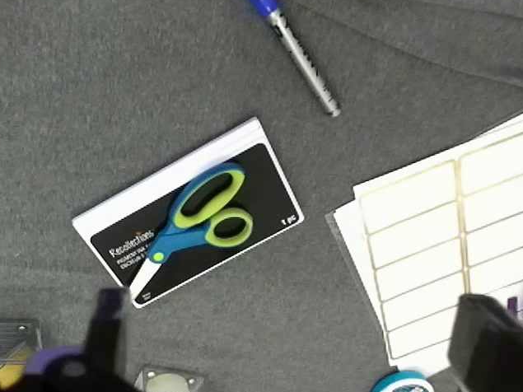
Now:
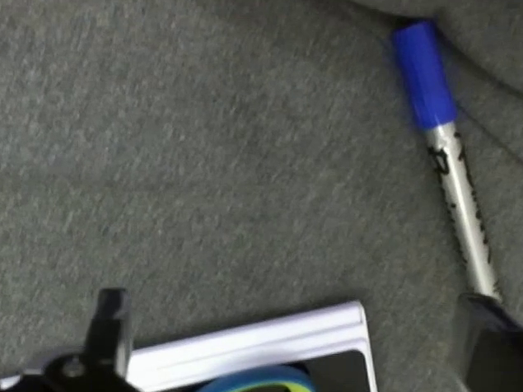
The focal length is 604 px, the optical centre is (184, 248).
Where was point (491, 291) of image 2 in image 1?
[322, 90]
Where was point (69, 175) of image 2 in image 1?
[81, 97]
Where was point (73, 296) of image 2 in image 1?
[103, 160]
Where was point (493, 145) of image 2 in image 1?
[305, 10]
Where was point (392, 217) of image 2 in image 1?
[262, 66]
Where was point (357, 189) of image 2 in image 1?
[238, 56]
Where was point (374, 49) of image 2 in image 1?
out of view
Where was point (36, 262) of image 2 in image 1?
[78, 148]
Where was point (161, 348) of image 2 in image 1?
[159, 174]
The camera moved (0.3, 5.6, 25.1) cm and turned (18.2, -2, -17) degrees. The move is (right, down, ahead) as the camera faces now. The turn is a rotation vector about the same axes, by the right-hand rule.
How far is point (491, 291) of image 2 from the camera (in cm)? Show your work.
In image 1: (322, 90)
Lens distortion: small
Without the rotation = (322, 90) rotated by (-18.2, 2, 17) degrees = (353, 332)
Shift in x = 353 - 491 = -138 px
Pixels from centre = 353 - 184 = 169 px
Depth = (focal length * move right - pixels from centre * move ahead) / shift = (604 * 0.3 - 169 * 25.1) / (-138) = (181.2 - 4241.9) / (-138) = -4060.7 / (-138) = 29.4 cm
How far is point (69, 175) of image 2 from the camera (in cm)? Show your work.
In image 1: (81, 97)
Lens distortion: small
Without the rotation = (81, 97) rotated by (-18.2, 2, 17) degrees = (124, 270)
Shift in y = 270 - 175 = 95 px
Pixels from centre = 270 - 248 = 22 px
Depth = (focal length * move down - pixels from centre * move ahead) / shift = (604 * 5.6 - 22 * 25.1) / 95 = (3382.4 - 552.2) / 95 = 2830.2 / 95 = 29.8 cm
